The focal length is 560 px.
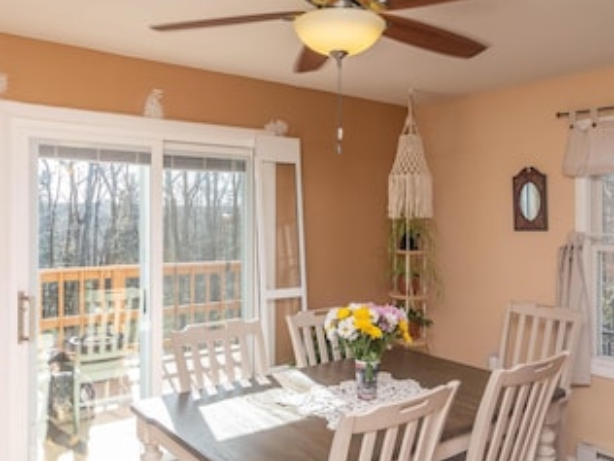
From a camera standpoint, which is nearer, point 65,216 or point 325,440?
point 325,440

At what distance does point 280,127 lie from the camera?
374 centimetres

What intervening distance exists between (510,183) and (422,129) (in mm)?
944

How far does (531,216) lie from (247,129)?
1.94 meters

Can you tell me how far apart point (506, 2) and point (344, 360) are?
6.20 feet

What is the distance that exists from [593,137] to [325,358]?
2054 millimetres

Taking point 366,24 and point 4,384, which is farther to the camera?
point 4,384

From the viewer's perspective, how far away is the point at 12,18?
8.56 feet

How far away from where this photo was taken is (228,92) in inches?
139

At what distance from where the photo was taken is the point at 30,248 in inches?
114

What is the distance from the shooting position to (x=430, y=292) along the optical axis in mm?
4253

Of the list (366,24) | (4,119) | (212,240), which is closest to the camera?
(366,24)

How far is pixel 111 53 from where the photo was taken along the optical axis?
10.2 ft

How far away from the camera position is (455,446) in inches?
78.6

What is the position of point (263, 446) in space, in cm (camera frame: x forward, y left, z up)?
(184, 14, -71)

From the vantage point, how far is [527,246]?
3.62 m

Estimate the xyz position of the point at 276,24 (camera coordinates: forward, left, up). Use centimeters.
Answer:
(258, 13, 96)

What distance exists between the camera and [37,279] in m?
2.93

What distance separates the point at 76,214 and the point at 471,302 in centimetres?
267

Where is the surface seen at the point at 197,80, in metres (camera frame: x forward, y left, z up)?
(3.39, 0.65, 0.90)

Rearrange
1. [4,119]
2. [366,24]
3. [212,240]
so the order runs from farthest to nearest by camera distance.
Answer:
[212,240] → [4,119] → [366,24]

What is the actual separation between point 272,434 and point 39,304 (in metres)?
1.63
